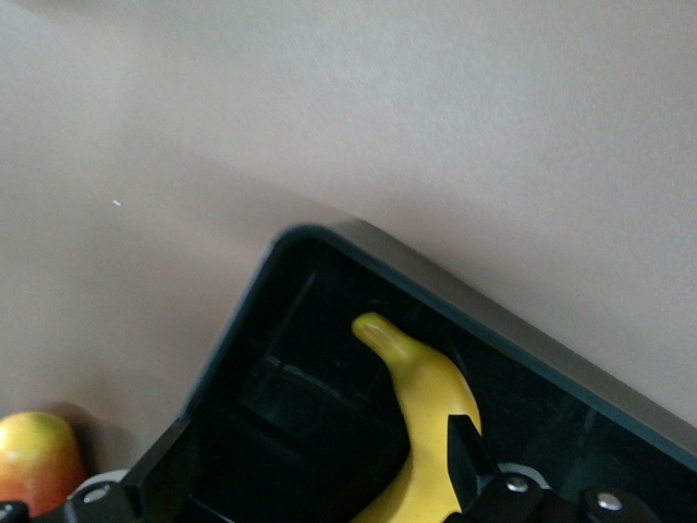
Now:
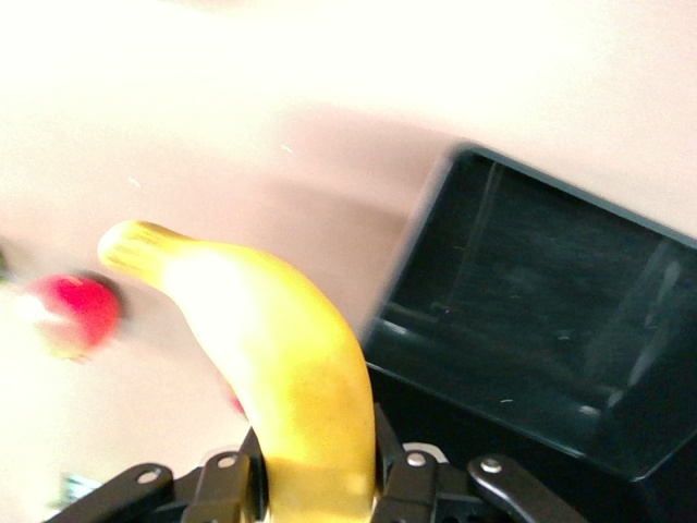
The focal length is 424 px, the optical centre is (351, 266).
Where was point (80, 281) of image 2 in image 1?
out of view
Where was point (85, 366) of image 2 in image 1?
out of view
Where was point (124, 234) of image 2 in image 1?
moved
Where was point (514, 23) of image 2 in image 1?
[429, 99]
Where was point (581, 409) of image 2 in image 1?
out of view
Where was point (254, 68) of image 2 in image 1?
[91, 99]
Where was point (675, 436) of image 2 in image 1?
out of view
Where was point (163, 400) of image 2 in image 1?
out of view
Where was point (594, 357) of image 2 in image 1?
out of view
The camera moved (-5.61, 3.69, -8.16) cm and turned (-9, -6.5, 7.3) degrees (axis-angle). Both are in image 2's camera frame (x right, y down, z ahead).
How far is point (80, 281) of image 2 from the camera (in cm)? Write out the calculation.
In image 1: out of view, so can't triangulate
Depth by eye ≈ 38.9 cm
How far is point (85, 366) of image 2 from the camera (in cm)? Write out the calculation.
In image 1: out of view, so can't triangulate
Depth by eye ≈ 47.8 cm
